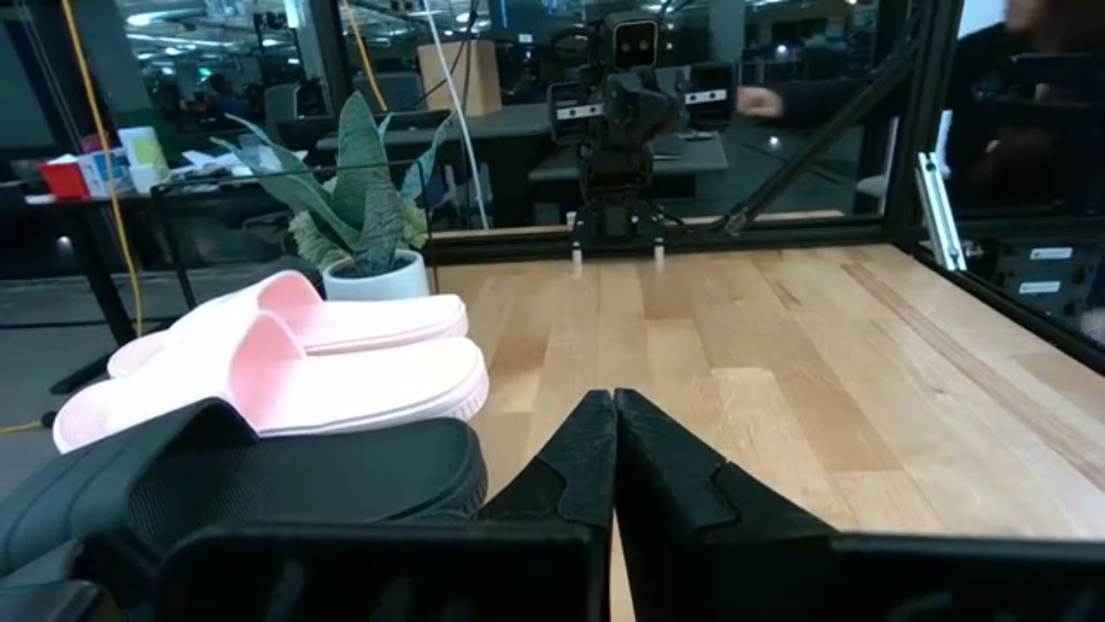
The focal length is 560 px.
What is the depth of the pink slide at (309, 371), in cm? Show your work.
Actual size ≈ 23.7 cm
Edge pixels: (86, 387), (483, 359)
Size in the image = √((483 − 86)² + (387 − 359)²) = 398 px
Depth = focal length × actual size / size in the image = 560 × 23.7 / 398 = 33.3 cm
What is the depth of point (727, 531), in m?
0.06
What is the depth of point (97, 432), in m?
0.30
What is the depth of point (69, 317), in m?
2.85
